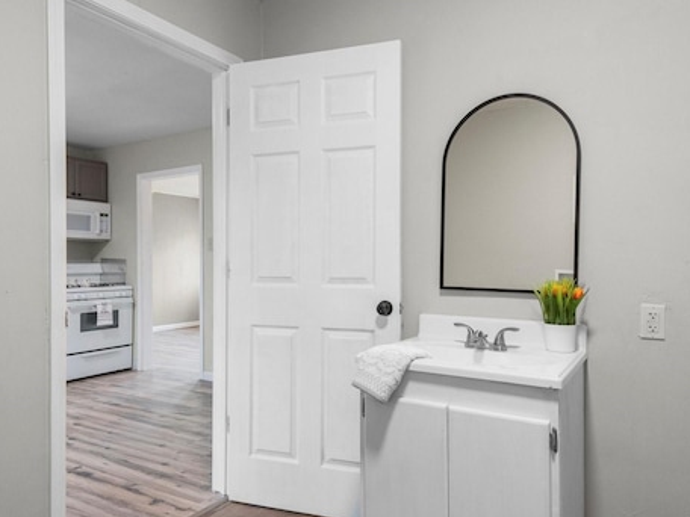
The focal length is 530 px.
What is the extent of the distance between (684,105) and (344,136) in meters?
1.27

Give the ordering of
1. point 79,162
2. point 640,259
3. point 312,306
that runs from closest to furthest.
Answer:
point 640,259
point 312,306
point 79,162

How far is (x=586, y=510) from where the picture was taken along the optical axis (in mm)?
2062

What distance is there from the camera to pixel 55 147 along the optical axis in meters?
1.81

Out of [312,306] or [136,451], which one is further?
[136,451]

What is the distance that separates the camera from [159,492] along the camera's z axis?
2.69 meters

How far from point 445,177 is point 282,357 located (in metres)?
1.11

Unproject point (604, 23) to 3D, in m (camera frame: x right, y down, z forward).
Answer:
(0.96, -0.87, 2.02)

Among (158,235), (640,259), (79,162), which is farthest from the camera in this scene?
(158,235)

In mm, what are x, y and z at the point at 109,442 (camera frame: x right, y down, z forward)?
(-1534, 1197, 3422)

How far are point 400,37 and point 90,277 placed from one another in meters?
4.54

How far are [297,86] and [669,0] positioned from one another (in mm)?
1463

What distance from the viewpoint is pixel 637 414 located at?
198 cm

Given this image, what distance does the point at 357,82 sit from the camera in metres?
2.36

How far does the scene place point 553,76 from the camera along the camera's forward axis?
2113 mm

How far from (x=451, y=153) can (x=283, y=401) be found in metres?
1.36

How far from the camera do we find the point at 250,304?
256cm

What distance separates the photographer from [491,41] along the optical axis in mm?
2233

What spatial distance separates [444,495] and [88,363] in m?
4.52

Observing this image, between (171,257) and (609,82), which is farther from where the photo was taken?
(171,257)

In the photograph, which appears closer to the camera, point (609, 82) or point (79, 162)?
point (609, 82)

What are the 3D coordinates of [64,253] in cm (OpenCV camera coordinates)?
(-101, -2, 187)

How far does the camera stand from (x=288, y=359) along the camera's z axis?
2.49 meters
